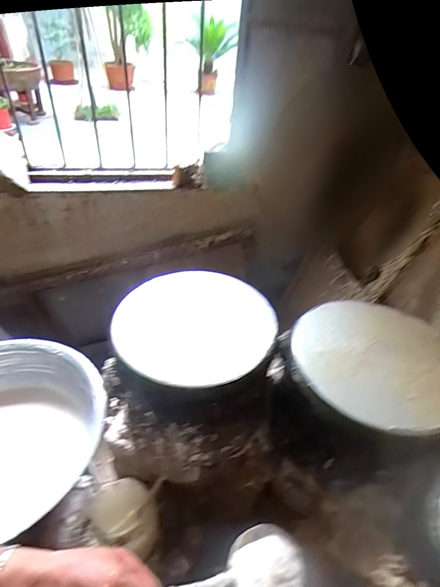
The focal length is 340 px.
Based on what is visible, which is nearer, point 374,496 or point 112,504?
point 374,496

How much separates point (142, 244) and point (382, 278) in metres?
0.988

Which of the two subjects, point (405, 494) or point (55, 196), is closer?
point (405, 494)

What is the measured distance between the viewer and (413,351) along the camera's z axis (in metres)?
0.807

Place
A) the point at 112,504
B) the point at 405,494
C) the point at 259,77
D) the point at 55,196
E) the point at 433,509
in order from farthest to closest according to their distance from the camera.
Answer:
1. the point at 55,196
2. the point at 259,77
3. the point at 112,504
4. the point at 405,494
5. the point at 433,509

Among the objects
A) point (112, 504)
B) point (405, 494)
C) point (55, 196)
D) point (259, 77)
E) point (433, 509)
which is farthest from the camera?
point (55, 196)

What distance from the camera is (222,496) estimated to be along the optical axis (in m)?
1.224

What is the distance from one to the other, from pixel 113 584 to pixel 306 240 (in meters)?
1.345

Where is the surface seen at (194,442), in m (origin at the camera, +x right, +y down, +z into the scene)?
(-0.060, 0.347, 0.802)

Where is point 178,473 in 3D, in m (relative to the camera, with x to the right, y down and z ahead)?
(-0.108, 0.466, 0.891)

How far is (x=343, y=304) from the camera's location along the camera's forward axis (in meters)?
0.888

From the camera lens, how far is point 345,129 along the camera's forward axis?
1187 mm

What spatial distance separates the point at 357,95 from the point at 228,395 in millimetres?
1050

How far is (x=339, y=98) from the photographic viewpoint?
116.7cm

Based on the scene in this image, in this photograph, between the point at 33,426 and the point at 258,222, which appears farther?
the point at 258,222

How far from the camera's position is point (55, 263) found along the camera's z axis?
5.661 ft

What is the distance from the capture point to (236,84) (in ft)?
3.794

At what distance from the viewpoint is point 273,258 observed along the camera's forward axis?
1494 millimetres

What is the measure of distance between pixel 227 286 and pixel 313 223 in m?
0.660

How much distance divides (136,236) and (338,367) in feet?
3.546

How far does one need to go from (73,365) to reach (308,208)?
1.038m

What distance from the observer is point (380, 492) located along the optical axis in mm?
732

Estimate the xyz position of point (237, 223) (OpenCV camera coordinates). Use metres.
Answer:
(0.077, -0.305, 1.493)
